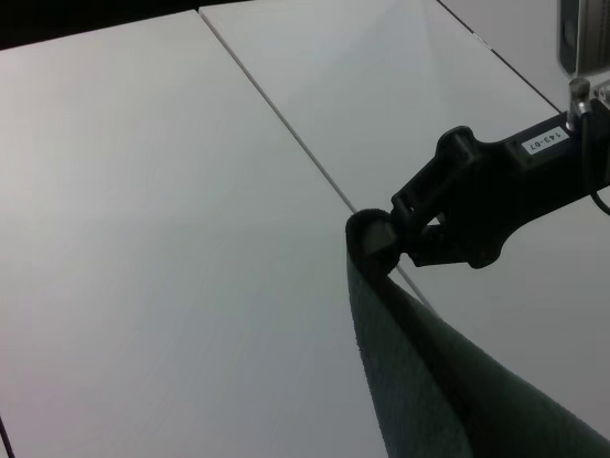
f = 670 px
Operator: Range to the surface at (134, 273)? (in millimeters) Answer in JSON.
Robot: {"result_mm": 611}
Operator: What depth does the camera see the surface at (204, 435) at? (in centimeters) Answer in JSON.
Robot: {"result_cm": 52.5}
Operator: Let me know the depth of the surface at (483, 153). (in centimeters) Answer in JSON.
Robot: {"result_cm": 39.6}
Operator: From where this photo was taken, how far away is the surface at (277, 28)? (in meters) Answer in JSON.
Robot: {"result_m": 0.913}
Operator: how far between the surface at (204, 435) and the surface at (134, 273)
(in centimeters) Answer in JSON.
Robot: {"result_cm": 16.8}
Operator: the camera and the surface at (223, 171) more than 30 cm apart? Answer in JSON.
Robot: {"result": true}
